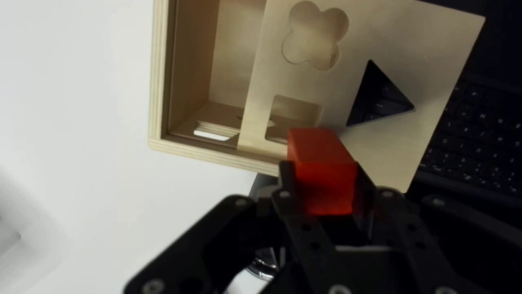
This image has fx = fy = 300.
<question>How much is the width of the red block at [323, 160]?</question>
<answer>Approximately 3.0 centimeters.</answer>
